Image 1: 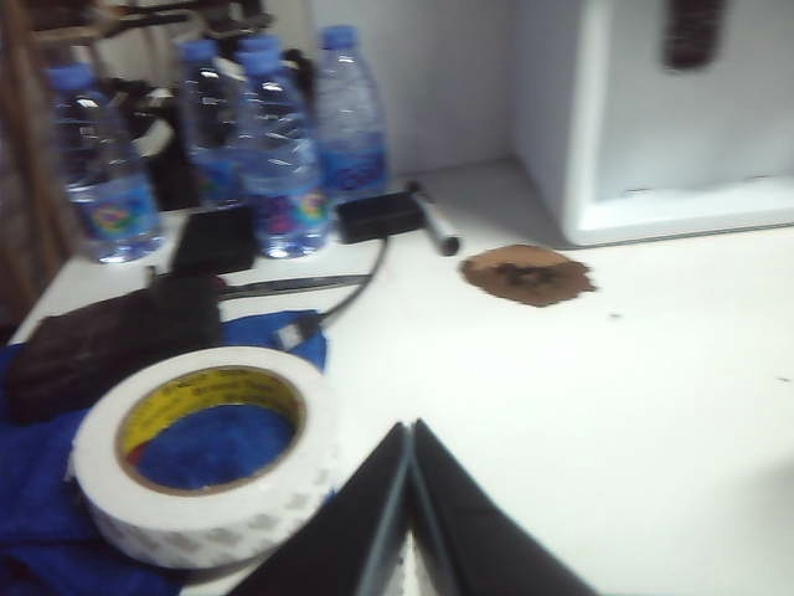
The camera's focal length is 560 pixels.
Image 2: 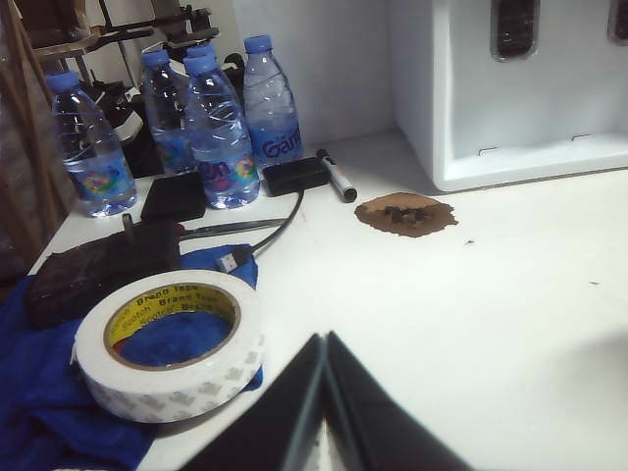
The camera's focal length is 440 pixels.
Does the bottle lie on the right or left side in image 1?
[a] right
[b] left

b

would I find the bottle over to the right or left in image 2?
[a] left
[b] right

a

